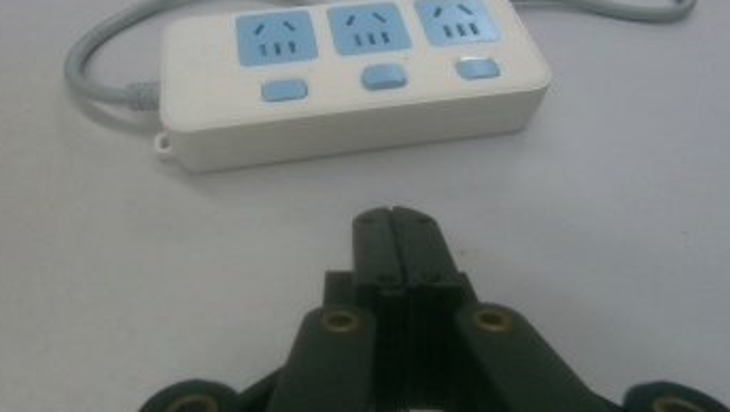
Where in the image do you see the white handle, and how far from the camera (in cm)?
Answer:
I'd need a view that shows the white handle, and this one doesn't.
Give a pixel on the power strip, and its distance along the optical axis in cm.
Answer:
(x=351, y=73), 19.7 centimeters
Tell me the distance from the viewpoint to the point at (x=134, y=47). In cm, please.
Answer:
It's roughly 24.1 centimeters from the lens.
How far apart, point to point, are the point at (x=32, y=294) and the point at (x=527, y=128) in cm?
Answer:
I'd say 22.3 centimeters.
